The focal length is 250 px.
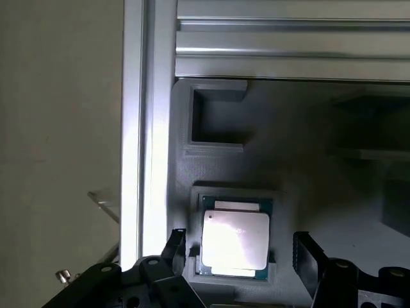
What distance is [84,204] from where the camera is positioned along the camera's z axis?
105.3cm

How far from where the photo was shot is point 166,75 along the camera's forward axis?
17.2 cm

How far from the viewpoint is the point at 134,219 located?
17.7cm

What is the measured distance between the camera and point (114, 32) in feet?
3.320

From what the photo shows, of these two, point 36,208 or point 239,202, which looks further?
point 36,208

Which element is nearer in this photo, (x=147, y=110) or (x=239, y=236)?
(x=239, y=236)

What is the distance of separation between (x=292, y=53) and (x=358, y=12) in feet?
0.162

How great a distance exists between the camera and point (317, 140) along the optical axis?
0.163m

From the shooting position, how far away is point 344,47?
16.6 cm

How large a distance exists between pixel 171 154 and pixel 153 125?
0.97 inches

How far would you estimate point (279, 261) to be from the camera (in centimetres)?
17.0

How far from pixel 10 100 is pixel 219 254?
1262 mm

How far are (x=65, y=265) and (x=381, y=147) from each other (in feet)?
4.126

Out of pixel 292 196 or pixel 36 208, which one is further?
pixel 36 208

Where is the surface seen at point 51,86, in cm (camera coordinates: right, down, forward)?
(-63.6, -29.4, 104.1)

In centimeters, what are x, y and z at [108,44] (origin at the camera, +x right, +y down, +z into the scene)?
(-38.8, -45.5, 101.6)

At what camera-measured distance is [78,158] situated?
1.046 meters

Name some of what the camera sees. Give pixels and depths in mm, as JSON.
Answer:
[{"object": "cpu", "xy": [235, 241], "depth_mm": 156}, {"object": "grey plastic tray", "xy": [320, 180], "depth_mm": 164}]
